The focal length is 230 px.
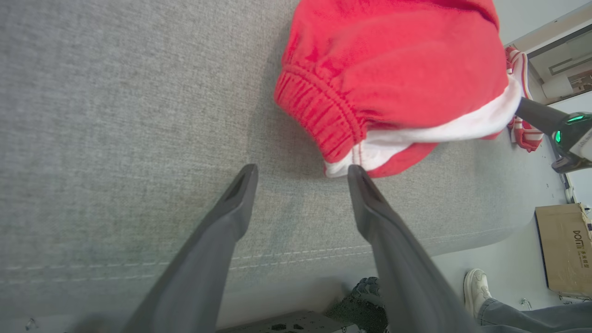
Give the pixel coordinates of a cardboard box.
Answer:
(562, 250)

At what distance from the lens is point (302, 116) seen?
88 mm

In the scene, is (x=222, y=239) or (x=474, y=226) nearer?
(x=222, y=239)

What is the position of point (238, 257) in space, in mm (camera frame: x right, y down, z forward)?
(-30, 52, 116)

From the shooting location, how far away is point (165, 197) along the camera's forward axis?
0.099 meters

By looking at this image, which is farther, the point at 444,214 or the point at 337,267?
the point at 444,214

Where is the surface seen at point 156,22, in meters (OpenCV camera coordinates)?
(-0.064, -0.062, 0.101)

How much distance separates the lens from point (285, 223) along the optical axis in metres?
0.131

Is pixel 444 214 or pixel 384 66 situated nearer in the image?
pixel 384 66

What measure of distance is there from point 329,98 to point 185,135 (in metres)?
0.068

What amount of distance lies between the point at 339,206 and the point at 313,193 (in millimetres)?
23

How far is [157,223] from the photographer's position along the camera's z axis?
98mm

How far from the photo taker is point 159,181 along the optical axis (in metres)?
0.098

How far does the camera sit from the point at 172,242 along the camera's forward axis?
101 mm

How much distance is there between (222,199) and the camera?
0.083 m

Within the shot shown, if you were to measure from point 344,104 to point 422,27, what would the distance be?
0.086 meters

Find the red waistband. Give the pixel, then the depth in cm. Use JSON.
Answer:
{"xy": [319, 116], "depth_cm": 8.6}

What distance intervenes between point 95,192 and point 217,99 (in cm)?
6.5

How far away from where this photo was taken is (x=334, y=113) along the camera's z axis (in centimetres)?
8.5
